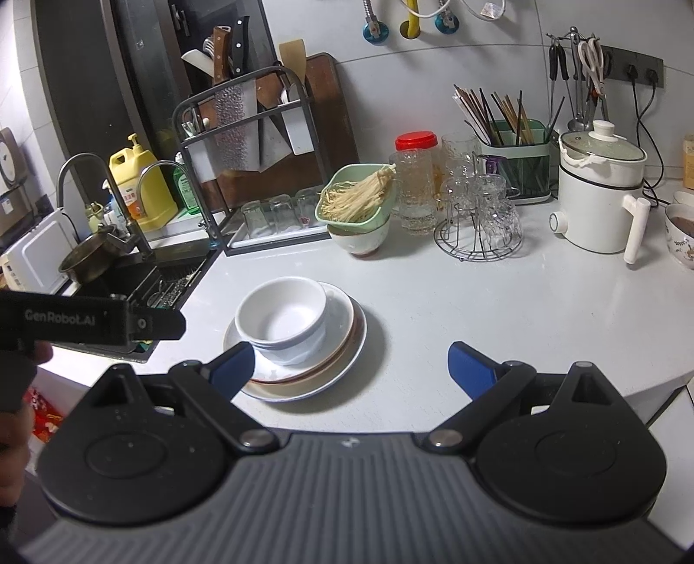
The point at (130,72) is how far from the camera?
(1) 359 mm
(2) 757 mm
(2) 757 mm
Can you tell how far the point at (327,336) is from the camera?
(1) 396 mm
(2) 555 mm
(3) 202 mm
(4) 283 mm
(1) 396 mm
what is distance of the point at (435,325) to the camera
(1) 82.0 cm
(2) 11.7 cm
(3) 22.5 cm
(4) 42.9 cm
(4) 42.9 cm
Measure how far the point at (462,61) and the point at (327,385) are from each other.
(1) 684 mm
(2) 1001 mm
(1) 684 mm
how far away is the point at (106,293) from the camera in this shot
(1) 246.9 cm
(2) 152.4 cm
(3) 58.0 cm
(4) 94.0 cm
(4) 94.0 cm
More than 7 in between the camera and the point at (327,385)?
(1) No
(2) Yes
(2) Yes
